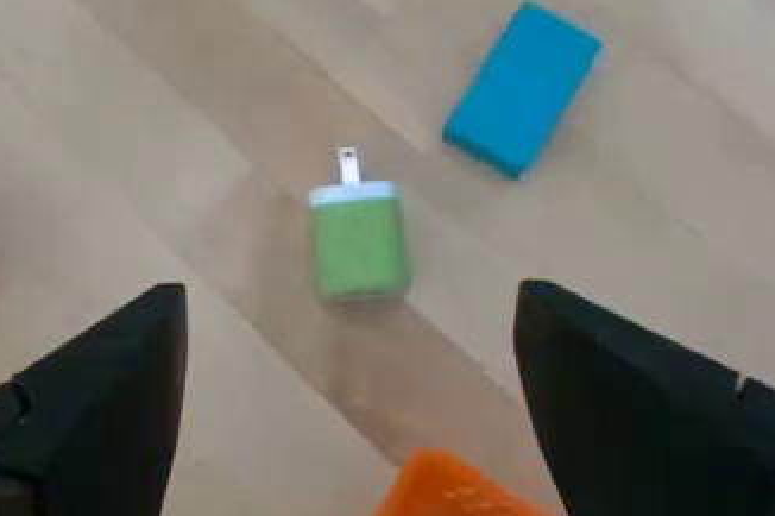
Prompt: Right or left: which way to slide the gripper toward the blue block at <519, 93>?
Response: right

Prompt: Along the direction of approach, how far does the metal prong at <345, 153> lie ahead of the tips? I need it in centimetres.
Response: about 19.7 centimetres

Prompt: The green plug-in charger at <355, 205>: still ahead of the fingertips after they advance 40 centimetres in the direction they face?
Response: no

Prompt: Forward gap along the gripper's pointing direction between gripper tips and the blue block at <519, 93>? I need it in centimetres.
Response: about 19.2 centimetres

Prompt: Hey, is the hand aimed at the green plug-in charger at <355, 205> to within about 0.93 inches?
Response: no

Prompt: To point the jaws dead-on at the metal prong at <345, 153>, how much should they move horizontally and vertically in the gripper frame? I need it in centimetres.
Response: right 1.2 centimetres, down 3.9 centimetres

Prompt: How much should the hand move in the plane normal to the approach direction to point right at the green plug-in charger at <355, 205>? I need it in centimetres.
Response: right 1.3 centimetres, down 4.5 centimetres

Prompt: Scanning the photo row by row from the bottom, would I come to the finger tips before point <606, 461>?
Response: no

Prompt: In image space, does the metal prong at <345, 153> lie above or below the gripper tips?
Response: above

